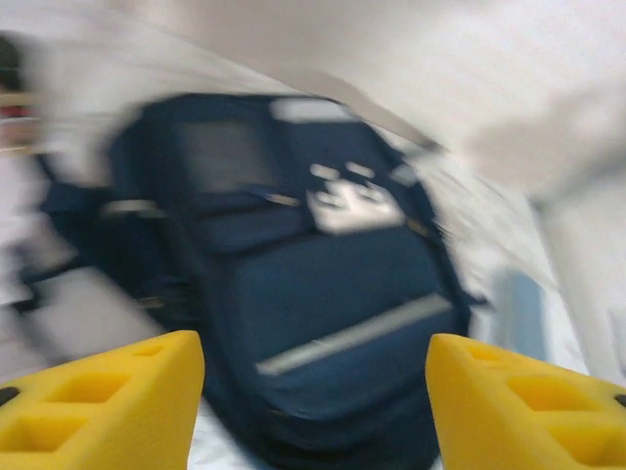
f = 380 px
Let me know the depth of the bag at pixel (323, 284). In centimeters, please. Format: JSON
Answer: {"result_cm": 38}
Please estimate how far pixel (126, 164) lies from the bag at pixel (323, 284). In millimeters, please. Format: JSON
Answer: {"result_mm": 215}
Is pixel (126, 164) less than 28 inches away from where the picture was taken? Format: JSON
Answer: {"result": true}
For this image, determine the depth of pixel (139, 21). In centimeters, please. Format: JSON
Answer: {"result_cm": 50}
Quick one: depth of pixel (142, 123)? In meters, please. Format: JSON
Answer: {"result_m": 0.37}
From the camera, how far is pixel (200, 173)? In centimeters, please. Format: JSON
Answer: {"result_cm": 37}
